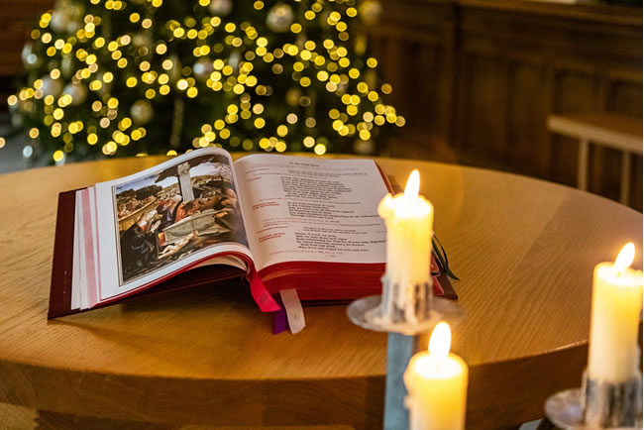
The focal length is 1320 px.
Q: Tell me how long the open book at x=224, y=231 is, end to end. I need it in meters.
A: 0.47
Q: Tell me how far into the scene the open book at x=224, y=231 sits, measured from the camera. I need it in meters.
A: 1.54
